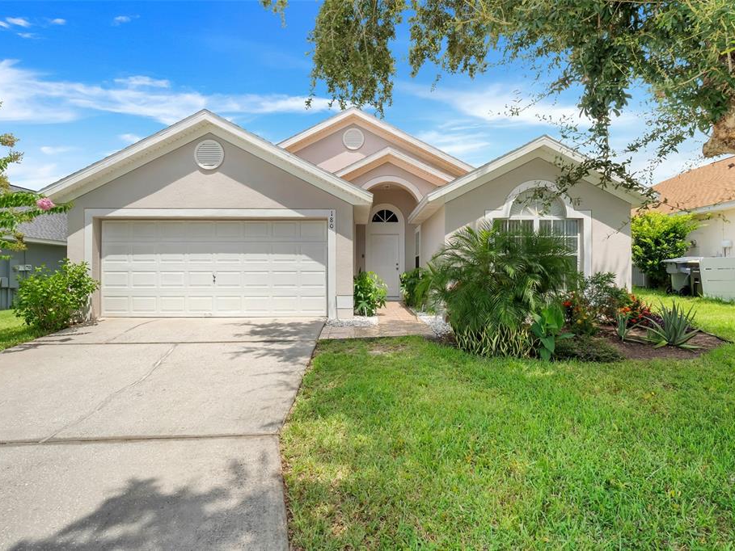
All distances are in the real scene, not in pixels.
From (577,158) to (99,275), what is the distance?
38.0ft

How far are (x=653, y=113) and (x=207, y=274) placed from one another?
30.3 feet

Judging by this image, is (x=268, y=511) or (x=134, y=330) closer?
(x=268, y=511)

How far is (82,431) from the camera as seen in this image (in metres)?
4.09

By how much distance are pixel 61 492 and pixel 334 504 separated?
1.98m

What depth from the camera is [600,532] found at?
2.55m

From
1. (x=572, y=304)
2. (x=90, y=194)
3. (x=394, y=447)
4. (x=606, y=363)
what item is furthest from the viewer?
(x=90, y=194)

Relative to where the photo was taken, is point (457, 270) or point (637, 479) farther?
point (457, 270)

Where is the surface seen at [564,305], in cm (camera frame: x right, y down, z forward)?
(359, 55, 782)

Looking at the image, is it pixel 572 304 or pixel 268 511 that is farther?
pixel 572 304

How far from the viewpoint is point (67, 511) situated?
286 cm

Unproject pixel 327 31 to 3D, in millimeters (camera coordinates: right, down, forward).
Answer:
(-750, -4537, 7968)

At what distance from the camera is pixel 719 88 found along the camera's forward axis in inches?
151

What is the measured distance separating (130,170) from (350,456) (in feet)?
30.6

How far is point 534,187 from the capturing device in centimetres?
1017

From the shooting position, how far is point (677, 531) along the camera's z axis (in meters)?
2.55

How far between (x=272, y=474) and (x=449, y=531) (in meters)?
1.41

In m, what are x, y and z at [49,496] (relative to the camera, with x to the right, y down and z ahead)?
(-2.24, 1.56, 3.03)

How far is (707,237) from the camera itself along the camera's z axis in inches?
648

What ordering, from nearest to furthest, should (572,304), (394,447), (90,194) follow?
(394,447), (572,304), (90,194)

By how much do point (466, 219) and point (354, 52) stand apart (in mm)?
4443

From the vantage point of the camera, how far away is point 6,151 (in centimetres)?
1111

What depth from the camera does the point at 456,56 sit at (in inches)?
350
